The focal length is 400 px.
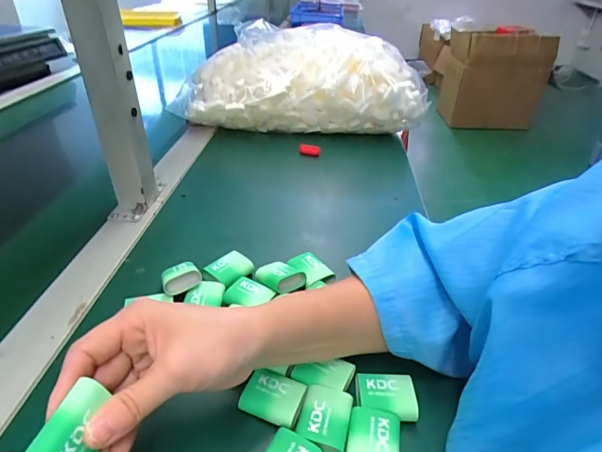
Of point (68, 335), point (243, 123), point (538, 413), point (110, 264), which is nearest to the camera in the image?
point (538, 413)

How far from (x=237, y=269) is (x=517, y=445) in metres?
0.270

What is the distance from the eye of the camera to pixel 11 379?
1.003 ft

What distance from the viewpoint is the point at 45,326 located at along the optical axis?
34.4 centimetres

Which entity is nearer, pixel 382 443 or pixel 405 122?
pixel 382 443

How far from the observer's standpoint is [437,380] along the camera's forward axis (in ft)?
1.043

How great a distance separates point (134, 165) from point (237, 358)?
32.2 cm

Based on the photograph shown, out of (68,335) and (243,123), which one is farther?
(243,123)

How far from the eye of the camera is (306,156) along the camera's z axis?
655 millimetres

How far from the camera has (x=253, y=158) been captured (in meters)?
0.628

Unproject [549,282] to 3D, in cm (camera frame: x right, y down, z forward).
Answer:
(13.2, 3.0, 21.0)

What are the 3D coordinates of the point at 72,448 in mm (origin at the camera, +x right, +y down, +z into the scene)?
(-113, 110, 195)

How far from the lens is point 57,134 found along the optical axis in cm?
74.5

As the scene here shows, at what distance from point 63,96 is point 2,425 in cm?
70.4

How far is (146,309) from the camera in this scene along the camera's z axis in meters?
0.241

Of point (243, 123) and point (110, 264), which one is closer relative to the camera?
point (110, 264)

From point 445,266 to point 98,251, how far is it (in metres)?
0.352

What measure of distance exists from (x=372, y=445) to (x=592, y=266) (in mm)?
173

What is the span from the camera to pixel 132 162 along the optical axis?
473 millimetres

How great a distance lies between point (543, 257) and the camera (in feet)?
0.728

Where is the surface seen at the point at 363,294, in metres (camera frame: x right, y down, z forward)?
(0.047, 0.052, 0.297)

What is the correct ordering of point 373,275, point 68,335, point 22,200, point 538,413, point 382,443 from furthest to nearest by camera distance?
point 22,200, point 68,335, point 373,275, point 382,443, point 538,413
